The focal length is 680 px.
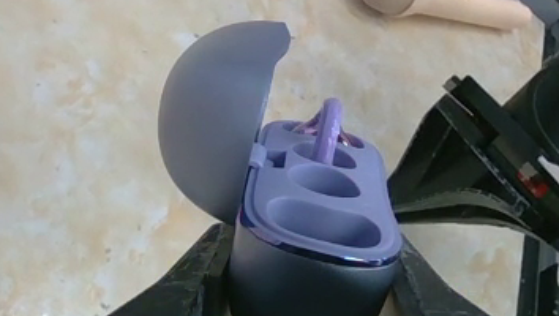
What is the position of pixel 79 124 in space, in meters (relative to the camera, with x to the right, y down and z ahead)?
(-0.106, -0.018, 0.368)

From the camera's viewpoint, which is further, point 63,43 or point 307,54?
point 307,54

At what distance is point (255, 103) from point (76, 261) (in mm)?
232

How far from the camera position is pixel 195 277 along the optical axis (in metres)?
0.112

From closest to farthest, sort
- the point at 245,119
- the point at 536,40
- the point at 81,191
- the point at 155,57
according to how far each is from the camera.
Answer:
the point at 245,119 < the point at 81,191 < the point at 155,57 < the point at 536,40

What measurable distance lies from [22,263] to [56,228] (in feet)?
0.079

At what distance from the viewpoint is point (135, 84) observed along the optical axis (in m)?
0.400

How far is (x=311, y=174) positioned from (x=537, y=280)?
0.465m

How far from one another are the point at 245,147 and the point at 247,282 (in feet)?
0.089

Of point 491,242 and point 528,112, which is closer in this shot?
point 528,112

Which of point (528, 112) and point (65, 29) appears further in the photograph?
point (65, 29)

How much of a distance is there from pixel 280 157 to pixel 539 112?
271 millimetres

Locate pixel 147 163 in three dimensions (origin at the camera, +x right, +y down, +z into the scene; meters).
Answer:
(-0.072, 0.003, 0.380)

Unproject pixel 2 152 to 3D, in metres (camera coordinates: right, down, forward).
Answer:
(-0.134, -0.003, 0.336)

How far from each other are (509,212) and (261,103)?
0.259 m

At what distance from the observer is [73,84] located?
0.377 m

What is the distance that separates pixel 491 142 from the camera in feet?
1.211

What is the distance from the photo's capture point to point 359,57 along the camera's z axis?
1.761ft

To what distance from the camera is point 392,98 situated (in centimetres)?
53.5

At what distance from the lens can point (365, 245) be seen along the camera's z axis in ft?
0.375

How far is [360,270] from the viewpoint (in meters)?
0.105

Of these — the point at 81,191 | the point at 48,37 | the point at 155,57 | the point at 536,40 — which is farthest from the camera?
the point at 536,40

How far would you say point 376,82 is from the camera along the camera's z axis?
1.753 feet
